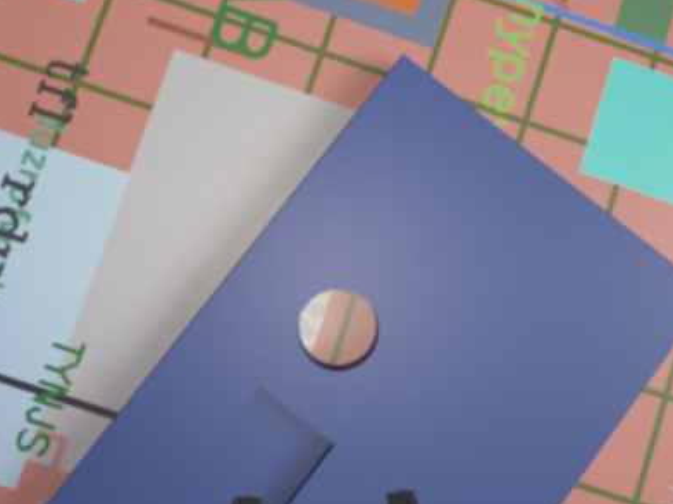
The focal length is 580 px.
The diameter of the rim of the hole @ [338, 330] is 2.2 cm.
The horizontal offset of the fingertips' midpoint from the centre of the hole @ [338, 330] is 2.6 cm.
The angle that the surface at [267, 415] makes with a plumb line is 90 deg.
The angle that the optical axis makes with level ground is 89 deg.
